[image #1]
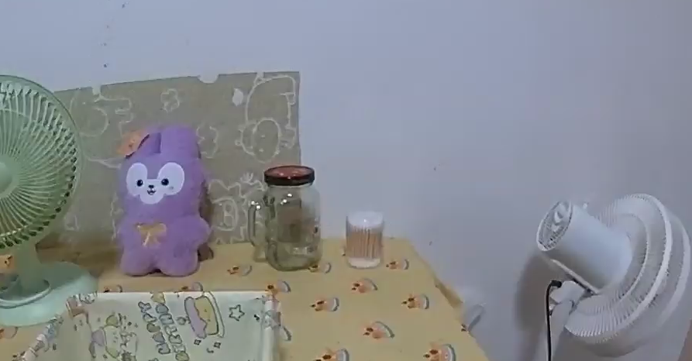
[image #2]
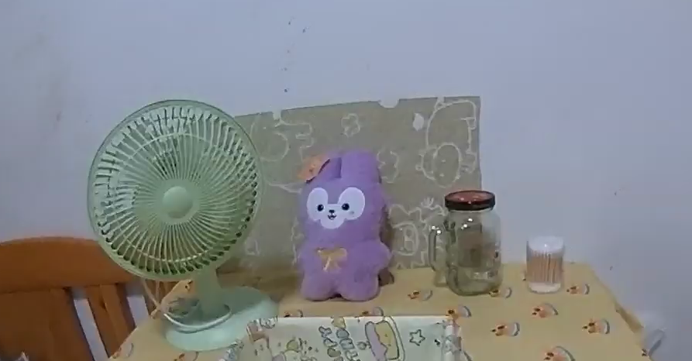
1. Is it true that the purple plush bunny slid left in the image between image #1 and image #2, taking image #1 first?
no
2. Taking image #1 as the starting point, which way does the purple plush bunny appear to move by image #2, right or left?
right
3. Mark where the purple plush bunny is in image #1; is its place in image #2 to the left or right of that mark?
right
